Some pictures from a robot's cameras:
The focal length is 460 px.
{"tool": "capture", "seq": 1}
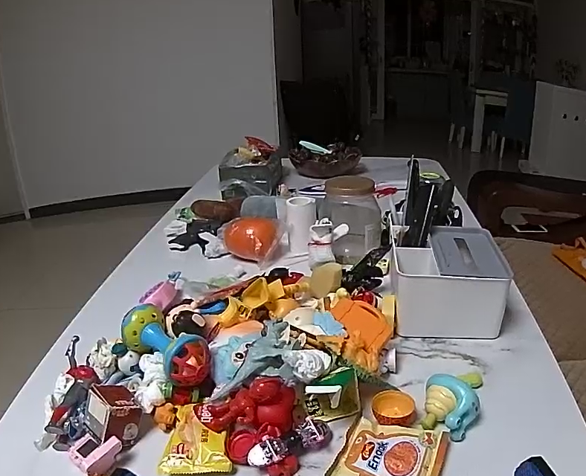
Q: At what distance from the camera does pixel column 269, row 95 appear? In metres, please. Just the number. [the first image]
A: 3.27
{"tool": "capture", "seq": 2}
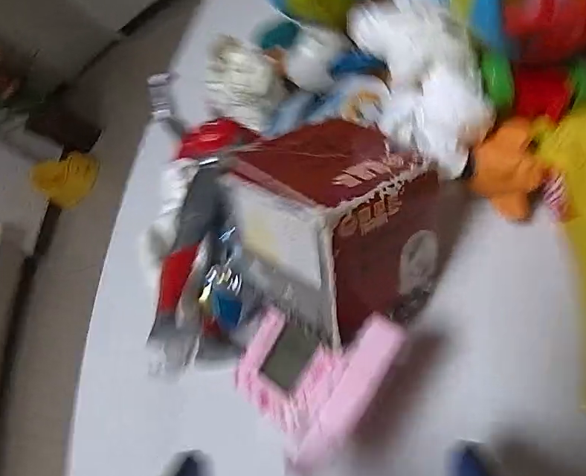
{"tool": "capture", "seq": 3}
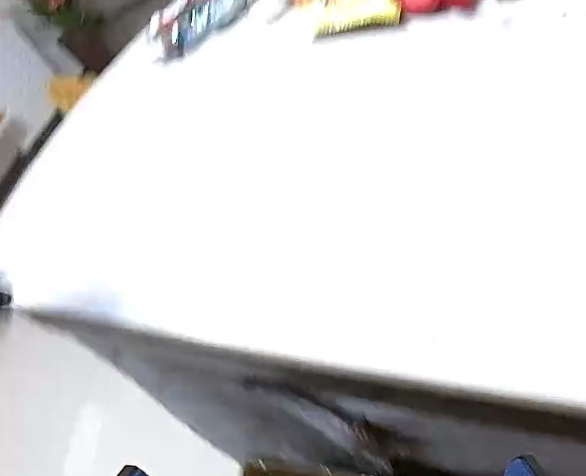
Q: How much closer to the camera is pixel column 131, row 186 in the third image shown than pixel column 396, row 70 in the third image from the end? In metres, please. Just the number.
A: 5.92
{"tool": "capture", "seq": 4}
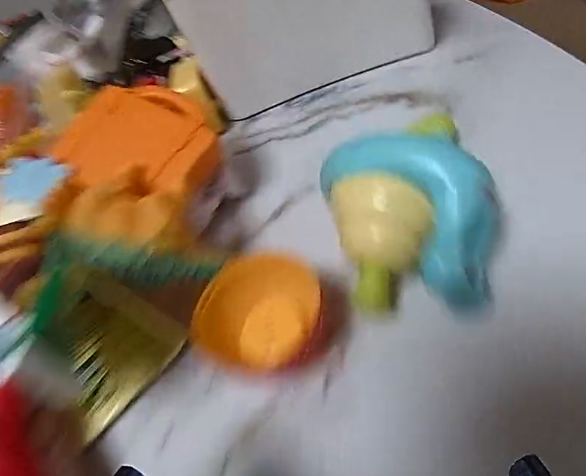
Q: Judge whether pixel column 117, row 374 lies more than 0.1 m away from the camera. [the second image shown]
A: yes
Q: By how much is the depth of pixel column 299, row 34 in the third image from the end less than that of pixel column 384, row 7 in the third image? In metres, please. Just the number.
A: 0.09
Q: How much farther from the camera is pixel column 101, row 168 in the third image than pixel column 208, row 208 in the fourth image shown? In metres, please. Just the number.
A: 0.13
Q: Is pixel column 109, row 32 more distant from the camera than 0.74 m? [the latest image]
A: no
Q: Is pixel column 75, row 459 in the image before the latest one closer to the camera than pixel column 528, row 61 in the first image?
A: yes
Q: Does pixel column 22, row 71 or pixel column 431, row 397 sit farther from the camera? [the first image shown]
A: pixel column 22, row 71
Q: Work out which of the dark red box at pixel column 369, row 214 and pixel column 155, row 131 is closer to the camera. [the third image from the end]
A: dark red box at pixel column 369, row 214
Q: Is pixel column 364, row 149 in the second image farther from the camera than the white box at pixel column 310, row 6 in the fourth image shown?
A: no
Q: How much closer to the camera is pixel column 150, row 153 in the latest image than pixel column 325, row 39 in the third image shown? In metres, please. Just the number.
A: 0.13
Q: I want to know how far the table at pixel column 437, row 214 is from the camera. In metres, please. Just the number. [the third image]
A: 0.19
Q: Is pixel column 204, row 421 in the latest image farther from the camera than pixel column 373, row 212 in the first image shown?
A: no
